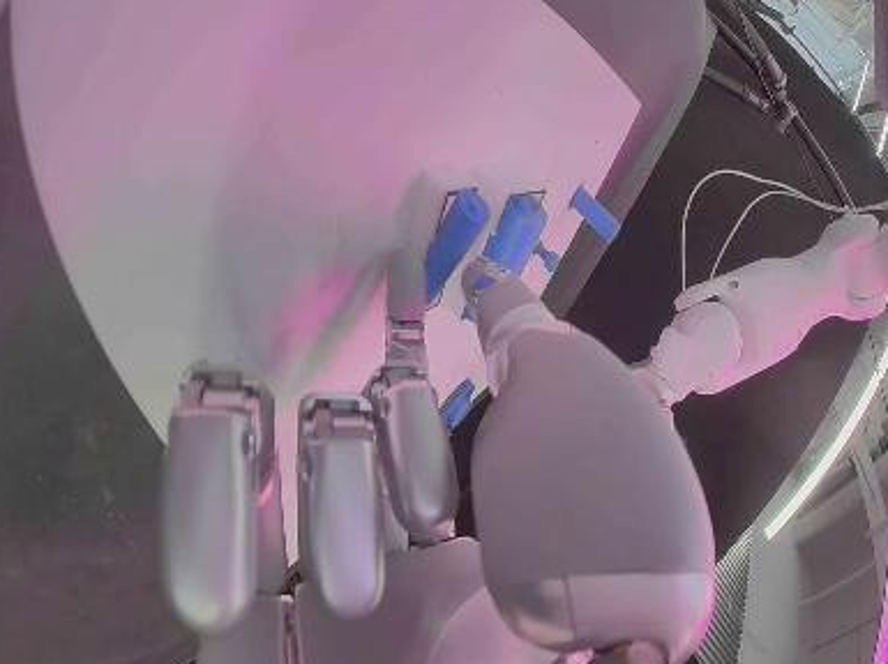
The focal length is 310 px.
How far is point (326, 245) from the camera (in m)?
0.100
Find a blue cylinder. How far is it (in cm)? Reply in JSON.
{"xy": [522, 224], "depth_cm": 15.2}
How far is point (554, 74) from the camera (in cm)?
12.9
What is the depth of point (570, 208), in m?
0.267
